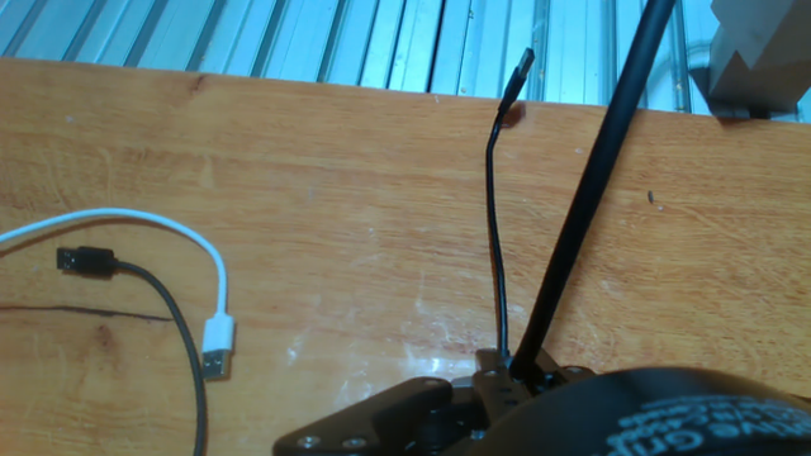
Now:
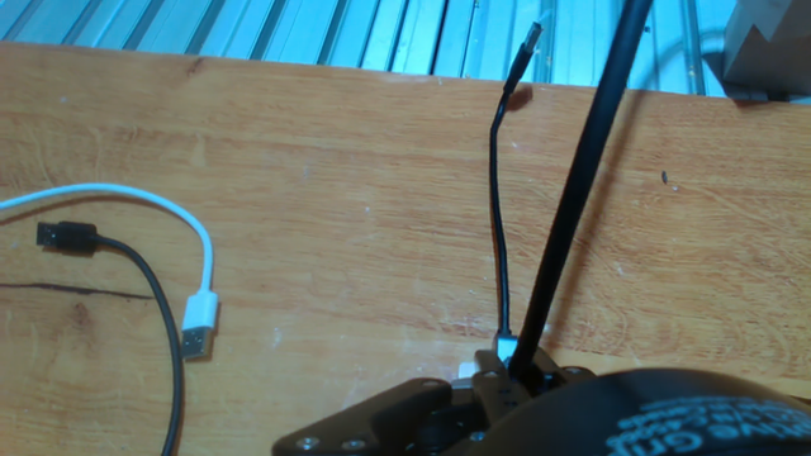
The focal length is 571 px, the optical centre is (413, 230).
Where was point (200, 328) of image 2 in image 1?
[219, 351]
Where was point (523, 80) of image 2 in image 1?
[518, 99]
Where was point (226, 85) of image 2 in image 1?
[229, 103]
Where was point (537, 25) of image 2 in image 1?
[531, 51]
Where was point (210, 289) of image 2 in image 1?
[226, 311]
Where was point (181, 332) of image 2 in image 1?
[201, 354]
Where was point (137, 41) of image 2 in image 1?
[138, 56]
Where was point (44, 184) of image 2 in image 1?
[59, 206]
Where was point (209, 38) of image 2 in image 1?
[210, 52]
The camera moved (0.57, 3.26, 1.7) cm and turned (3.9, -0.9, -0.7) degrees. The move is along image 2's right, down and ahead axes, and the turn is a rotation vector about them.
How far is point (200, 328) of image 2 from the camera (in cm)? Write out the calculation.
In image 1: (219, 351)
Lens distortion: small
With the camera's turn undone = (219, 351) rotated by (-3.9, 0.9, 0.7) degrees = (224, 389)
Shift in y = 389 - 328 = 61 px
Pixels from centre = 389 - 230 = 159 px
Depth = (focal length * move down - pixels from centre * move ahead) / shift = (571 * 3.26 - 159 * 1.7) / 61 = (1861.46 - 270.3) / 61 = 1591.16 / 61 = 26.1 cm
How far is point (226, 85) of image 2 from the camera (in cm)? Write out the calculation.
In image 1: (229, 103)
Lens distortion: small
With the camera's turn undone = (229, 103) rotated by (-3.9, 0.9, 0.7) degrees = (242, 142)
Shift in y = 142 - 85 = 57 px
Pixels from centre = 142 - 230 = -88 px
Depth = (focal length * move down - pixels from centre * move ahead) / shift = (571 * 3.26 - (-88) * 1.7) / 57 = (1861.46 - (-149.6)) / 57 = 2011.06 / 57 = 35.3 cm
